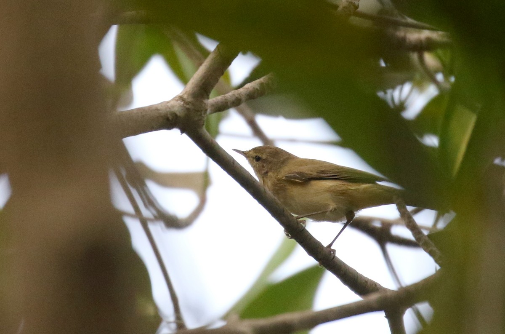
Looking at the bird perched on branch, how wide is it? 34 mm
